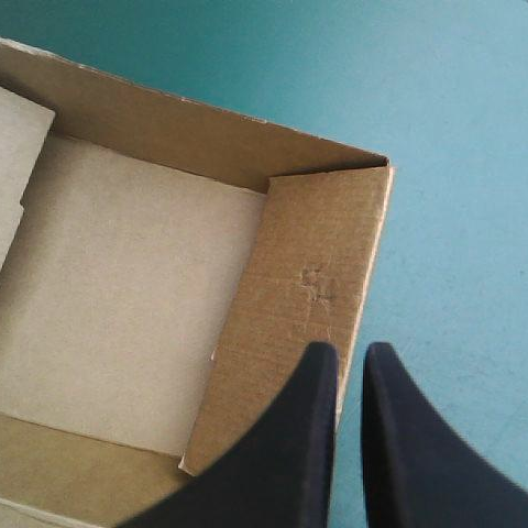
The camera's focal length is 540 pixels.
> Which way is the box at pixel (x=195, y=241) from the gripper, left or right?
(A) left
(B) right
(A)
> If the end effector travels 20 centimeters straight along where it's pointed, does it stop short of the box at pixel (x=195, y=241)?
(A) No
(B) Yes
(B)
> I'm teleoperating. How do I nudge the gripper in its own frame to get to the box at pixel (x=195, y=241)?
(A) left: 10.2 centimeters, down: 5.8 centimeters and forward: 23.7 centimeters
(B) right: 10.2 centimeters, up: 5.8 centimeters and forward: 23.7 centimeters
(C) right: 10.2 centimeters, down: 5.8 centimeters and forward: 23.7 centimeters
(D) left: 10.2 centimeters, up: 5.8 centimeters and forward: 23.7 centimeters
(A)
